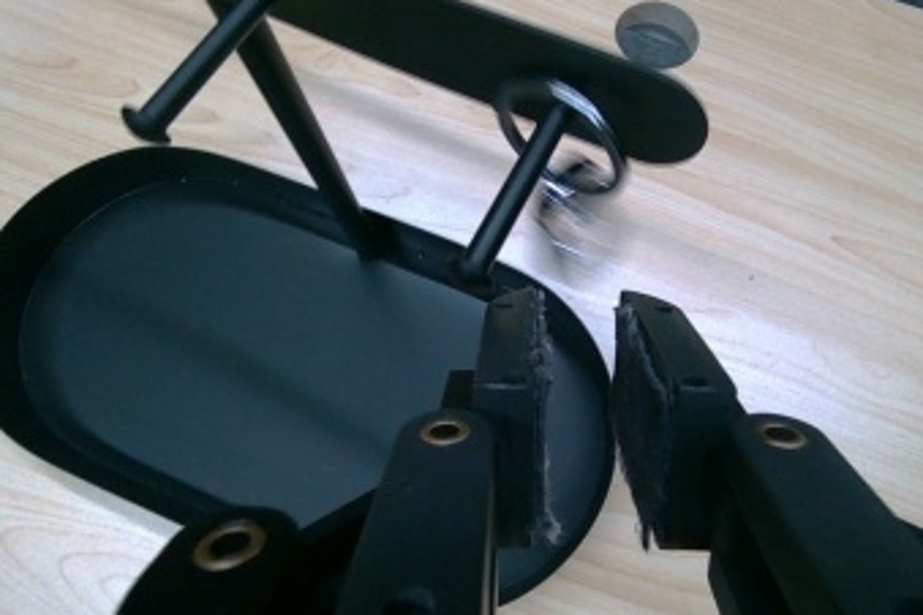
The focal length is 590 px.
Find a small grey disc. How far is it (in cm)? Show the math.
Pixel: (657, 31)
Endpoints: (616, 35), (698, 35)
Apparent size = 698 − 616 = 82 px
True size ≈ 4.8 cm
Depth = focal length × true size / apparent size = 590 × 4.8 / 82 = 34.5 cm
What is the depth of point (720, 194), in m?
0.32
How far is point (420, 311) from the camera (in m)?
0.29
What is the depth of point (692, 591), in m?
0.26
